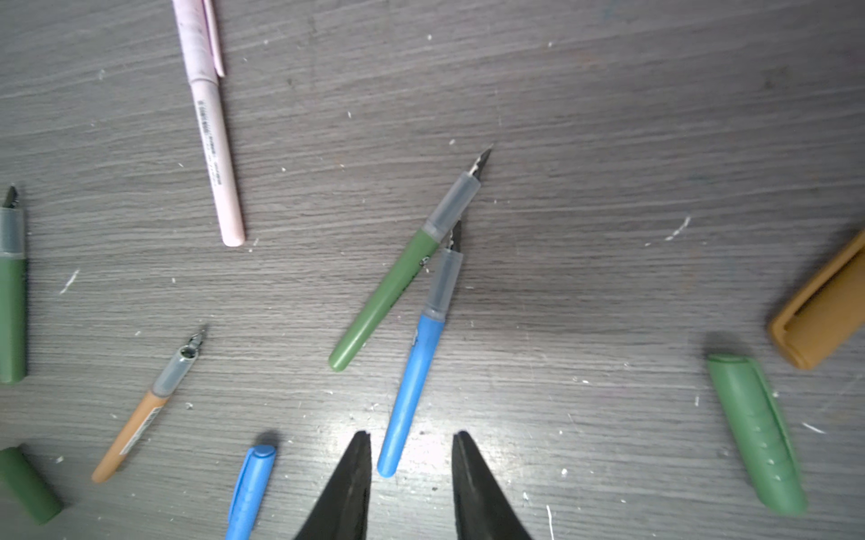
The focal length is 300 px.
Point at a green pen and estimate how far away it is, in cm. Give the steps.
Pixel: (446, 214)
Edge pixels: (332, 367), (488, 157)
Apparent size = √((488 - 332)² + (367 - 157)²) = 262 px
True size ≈ 12.1 cm
Depth = focal length · true size / apparent size = 300 · 12.1 / 262 = 13.9 cm
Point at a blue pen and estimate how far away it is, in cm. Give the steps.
Pixel: (434, 313)
Edge pixels: (385, 477), (461, 223)
Apparent size = √((461 - 385)² + (477 - 223)²) = 265 px
True size ≈ 12.3 cm
Depth = focal length · true size / apparent size = 300 · 12.3 / 265 = 13.9 cm
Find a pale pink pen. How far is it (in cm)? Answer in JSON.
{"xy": [199, 62], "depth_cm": 15.8}
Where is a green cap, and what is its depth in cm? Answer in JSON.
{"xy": [752, 411], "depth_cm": 11.6}
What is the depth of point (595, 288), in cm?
13.3
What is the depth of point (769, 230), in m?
0.119
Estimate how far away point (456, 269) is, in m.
0.139
